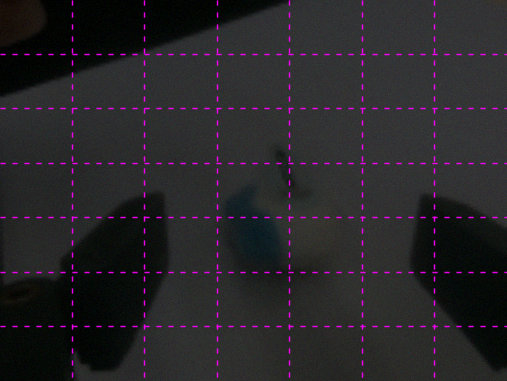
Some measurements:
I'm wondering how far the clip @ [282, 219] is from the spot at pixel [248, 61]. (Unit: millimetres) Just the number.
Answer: 232
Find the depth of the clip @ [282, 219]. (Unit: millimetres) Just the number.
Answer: 164
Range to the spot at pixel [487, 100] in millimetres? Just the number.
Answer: 261
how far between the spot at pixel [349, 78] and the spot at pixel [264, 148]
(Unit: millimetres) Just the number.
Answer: 113
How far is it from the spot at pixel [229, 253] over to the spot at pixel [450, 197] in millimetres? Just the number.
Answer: 137
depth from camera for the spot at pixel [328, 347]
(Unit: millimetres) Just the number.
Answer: 157
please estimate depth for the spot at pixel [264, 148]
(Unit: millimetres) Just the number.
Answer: 256
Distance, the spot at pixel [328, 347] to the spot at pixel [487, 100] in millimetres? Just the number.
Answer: 227
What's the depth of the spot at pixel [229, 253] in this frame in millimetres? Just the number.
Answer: 199
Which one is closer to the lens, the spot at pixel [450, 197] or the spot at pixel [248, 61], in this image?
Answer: spot at pixel [450, 197]
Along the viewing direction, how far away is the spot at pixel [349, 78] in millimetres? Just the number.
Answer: 304
